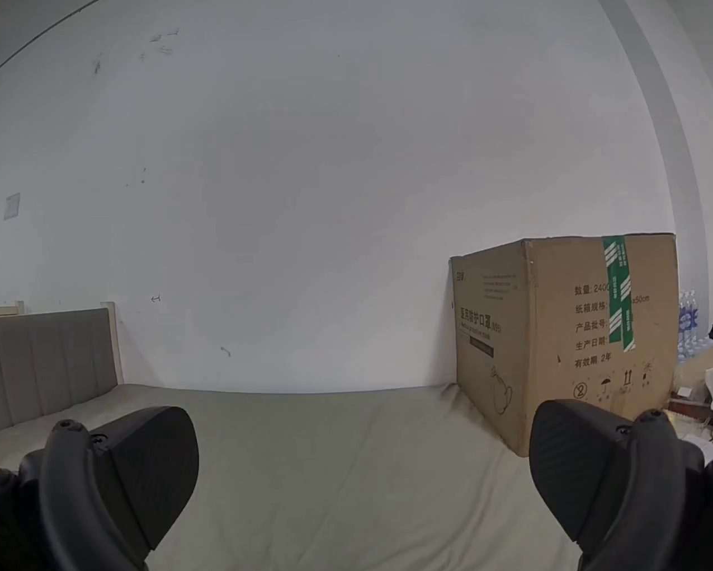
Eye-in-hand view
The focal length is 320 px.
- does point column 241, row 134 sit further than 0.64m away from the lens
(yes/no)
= yes
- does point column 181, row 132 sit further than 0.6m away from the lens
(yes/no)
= yes
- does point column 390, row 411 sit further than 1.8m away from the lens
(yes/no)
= no
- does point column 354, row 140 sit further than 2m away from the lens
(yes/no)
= no
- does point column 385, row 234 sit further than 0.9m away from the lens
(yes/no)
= yes
